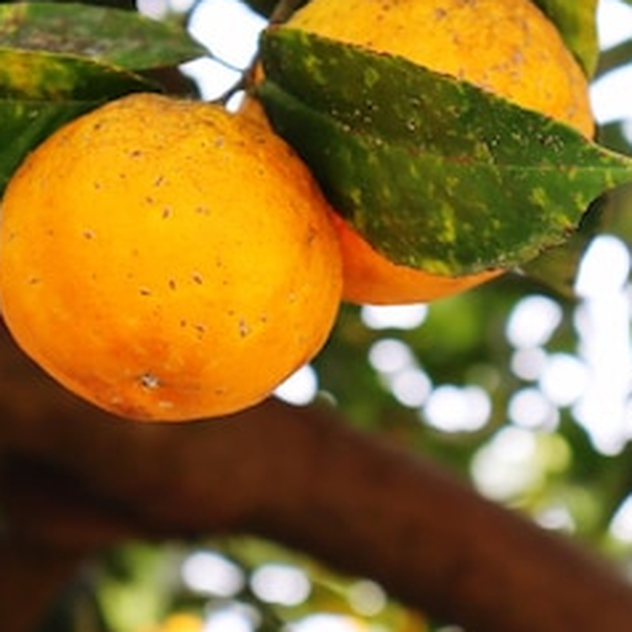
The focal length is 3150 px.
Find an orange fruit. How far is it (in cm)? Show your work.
Pixel: (165, 258)
Edges: (1, 221), (338, 298)
Apparent span = sqrt((338 - 1)^2 + (298 - 221)^2) = 346 px
True span: about 6.9 cm
Depth = focal length * true span / apparent span = 3150 * 6.9 / 346 = 62.8 cm
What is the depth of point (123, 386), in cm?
63.7
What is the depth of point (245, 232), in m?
0.62
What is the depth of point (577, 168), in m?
0.59
